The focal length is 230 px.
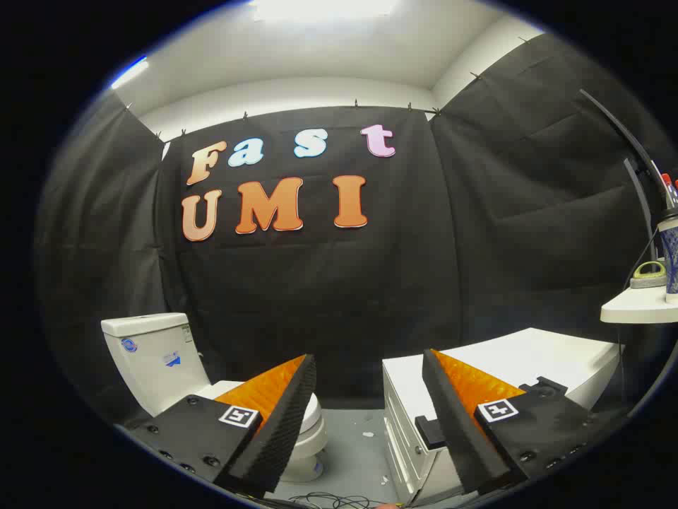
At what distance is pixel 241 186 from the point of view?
1.283 m

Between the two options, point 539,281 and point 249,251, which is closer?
point 539,281

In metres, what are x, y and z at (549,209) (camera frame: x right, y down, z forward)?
(0.841, -0.229, 0.633)

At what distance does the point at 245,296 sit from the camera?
4.006 feet

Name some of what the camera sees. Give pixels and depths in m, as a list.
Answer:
- white cabinet (510,364): 0.368 m

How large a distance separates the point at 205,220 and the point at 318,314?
96.5 cm

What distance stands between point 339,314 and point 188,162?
1652 mm

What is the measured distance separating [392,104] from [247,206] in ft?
4.601

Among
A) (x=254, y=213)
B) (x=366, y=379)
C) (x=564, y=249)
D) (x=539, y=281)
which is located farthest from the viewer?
(x=254, y=213)

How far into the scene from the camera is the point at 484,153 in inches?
38.16

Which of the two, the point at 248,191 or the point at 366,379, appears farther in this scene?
the point at 248,191

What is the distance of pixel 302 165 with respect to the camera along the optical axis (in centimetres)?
128.5

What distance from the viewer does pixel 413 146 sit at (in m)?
1.275

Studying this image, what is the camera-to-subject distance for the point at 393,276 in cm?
117.8

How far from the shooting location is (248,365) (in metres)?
1.209

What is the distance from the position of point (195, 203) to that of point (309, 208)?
0.813m

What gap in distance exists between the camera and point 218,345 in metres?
1.238

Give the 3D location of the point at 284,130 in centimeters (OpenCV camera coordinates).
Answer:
(-40.0, -96.2, 133.3)
